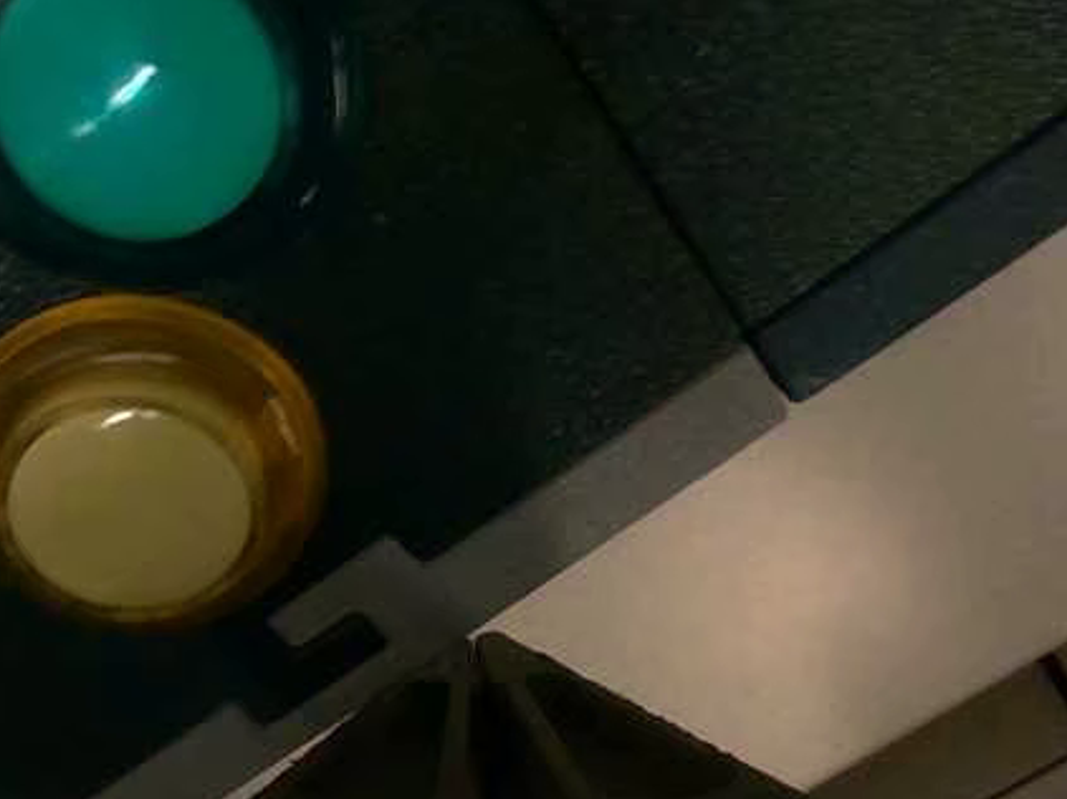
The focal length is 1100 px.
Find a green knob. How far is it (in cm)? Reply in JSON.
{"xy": [140, 87], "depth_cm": 7.6}
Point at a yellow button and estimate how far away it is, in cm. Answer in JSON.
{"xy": [132, 415], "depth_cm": 8.7}
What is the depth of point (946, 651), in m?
0.247
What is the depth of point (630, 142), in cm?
8.8
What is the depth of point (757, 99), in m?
0.086
